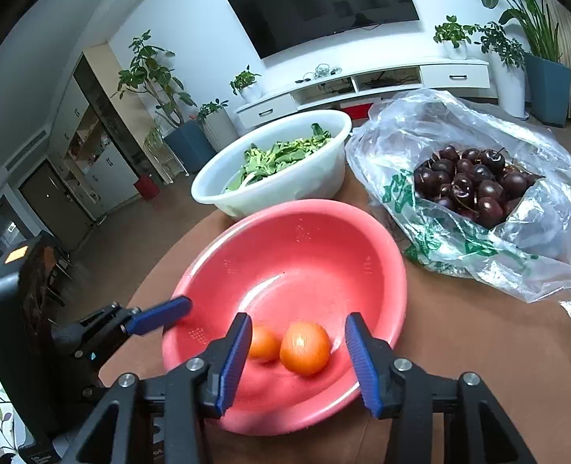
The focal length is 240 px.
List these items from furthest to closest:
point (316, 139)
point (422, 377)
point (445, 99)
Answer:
1. point (316, 139)
2. point (445, 99)
3. point (422, 377)

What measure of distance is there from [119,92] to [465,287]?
3168 mm

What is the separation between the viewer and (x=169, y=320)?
0.566 feet

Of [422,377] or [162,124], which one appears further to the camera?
[162,124]

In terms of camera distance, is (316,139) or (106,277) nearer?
(316,139)

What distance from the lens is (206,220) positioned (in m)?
0.425

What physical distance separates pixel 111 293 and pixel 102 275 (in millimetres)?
643

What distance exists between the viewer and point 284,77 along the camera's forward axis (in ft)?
6.019

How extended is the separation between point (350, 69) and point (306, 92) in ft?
1.440

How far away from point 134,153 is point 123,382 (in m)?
3.359

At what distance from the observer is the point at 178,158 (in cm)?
247.0

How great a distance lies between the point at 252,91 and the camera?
1809 millimetres

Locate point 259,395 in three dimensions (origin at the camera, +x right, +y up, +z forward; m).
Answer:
(-0.021, -0.118, 0.148)

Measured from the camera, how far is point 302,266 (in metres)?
0.239

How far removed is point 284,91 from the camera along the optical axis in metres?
1.695

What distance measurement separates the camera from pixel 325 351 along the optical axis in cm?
14.9

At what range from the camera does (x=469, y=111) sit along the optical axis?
0.152 metres

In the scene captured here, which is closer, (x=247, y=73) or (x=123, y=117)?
(x=247, y=73)

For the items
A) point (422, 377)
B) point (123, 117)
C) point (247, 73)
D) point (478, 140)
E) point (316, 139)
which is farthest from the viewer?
point (123, 117)

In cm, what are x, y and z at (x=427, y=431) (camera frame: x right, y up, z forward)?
(3.8, -5.2, 4.0)

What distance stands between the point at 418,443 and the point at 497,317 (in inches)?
6.07

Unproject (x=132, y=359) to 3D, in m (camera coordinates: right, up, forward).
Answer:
(-0.215, -0.169, 0.252)

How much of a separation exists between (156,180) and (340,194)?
3.146 meters
